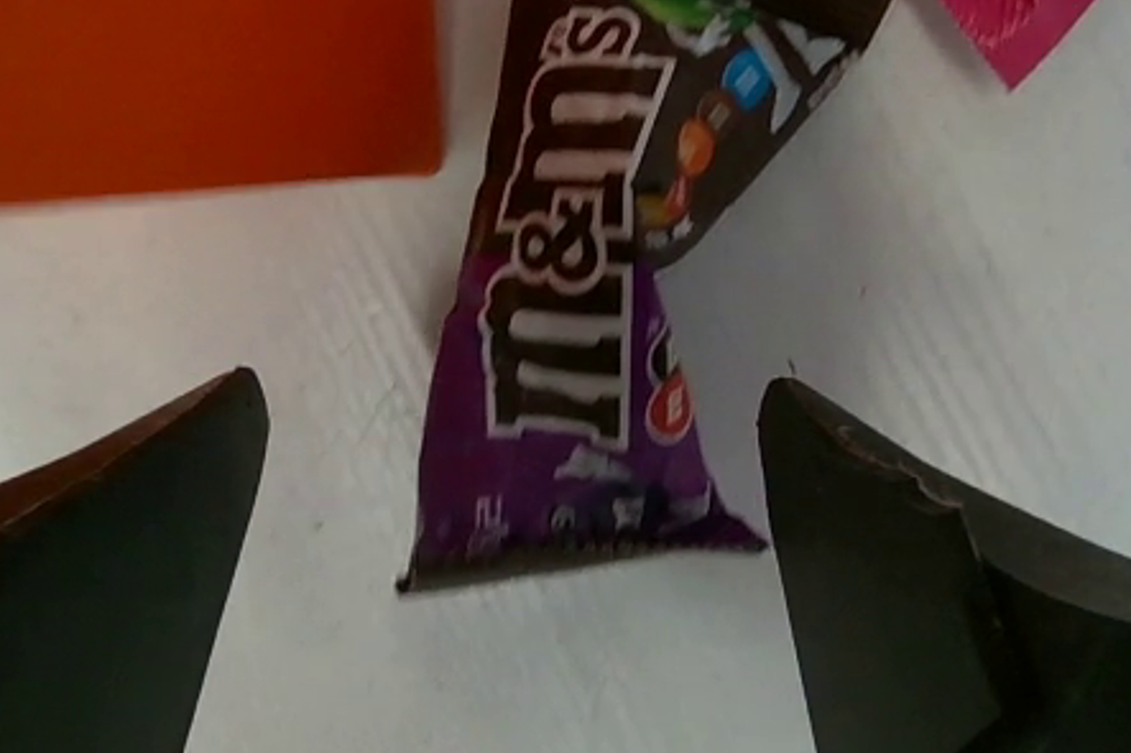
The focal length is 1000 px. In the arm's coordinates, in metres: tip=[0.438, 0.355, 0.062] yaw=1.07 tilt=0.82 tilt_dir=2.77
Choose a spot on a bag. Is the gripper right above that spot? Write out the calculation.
Bag: pixel (573, 261)
Spot straight below the gripper: (510, 399)
Gap right in the picture ≈ 0.010 m
Gap up in the picture ≈ 0.021 m
Picture right, in the arm's axes = (cos(yaw), sin(yaw)) = (cos(1.07), sin(1.07)) = (0.480, 0.877)
Picture up, in the arm's axes = (-sin(yaw), cos(yaw)) = (-0.877, 0.480)
Move = gap right * picture right + gap up * picture up = 0.010 * (0.480, 0.877) + 0.021 * (-0.877, 0.480) = (-0.014, 0.019) m
New position = tip + move = (0.438, 0.355) + (-0.014, 0.019) = (0.424, 0.374) m
Distance to move = sqrt((-0.014)^2 + 0.019^2) = 0.024 m
Lined up (within 0.02 m)? 0.024 >= 0.02, so no
